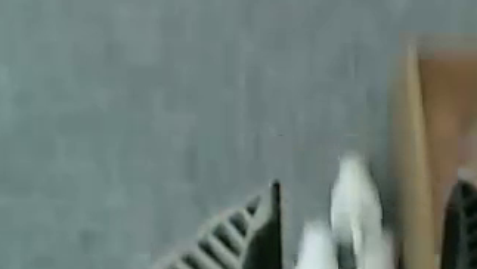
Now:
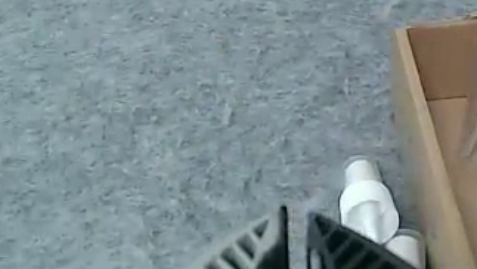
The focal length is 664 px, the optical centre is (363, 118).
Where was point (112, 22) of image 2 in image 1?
out of view
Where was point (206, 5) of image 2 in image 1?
out of view
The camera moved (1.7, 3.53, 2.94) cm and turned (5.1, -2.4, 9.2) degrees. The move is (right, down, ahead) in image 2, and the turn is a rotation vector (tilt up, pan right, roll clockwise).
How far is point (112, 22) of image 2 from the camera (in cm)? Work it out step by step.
In image 1: out of view, so can't triangulate
Estimated depth ≈ 45.1 cm
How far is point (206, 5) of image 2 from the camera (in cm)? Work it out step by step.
In image 1: out of view, so can't triangulate
Estimated depth ≈ 46.3 cm
